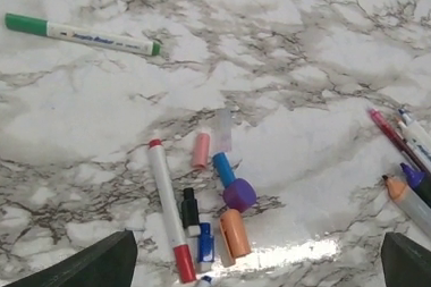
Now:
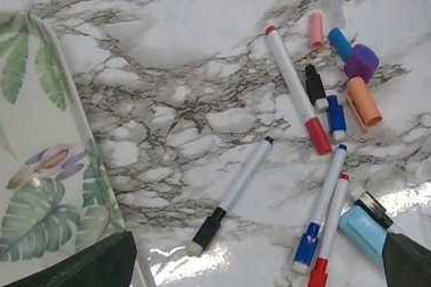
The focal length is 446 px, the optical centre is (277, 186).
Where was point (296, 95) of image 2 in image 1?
[169, 218]
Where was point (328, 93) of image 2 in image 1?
[202, 219]
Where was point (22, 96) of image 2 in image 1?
out of view
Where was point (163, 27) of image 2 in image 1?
[36, 117]
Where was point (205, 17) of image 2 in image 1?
[87, 114]
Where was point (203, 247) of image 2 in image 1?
out of view
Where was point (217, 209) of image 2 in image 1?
out of view
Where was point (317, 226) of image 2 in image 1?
out of view
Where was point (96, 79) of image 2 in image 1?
out of view
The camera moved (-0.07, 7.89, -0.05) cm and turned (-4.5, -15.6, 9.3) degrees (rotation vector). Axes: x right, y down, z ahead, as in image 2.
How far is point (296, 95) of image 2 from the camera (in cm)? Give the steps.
Same point in image 1: (169, 218)
Lens distortion: small
With the camera's turn undone = (169, 218) rotated by (4.5, 15.6, -9.3) degrees = (296, 189)
Shift in y = 189 − 95 = 94 px
Pixels from centre = 189 − 186 = 3 px
Depth = (focal length × move down − pixels from centre × move ahead) / shift = (446 × 7.89 − 3 × (-0.05)) / 94 = (3518.94 − (-0.15)) / 94 = 3519.09 / 94 = 37.4 cm
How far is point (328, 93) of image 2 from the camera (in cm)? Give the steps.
Same point in image 1: (202, 219)
Lens distortion: small
With the camera's turn undone = (202, 219) rotated by (4.5, 15.6, -9.3) degrees = (327, 185)
Shift in y = 185 − 93 = 92 px
Pixels from centre = 185 − 186 = -1 px
Depth = (focal length × move down − pixels from centre × move ahead) / shift = (446 × 7.89 − (-1) × (-0.05)) / 92 = (3518.94 − 0.05) / 92 = 3518.89 / 92 = 38.2 cm
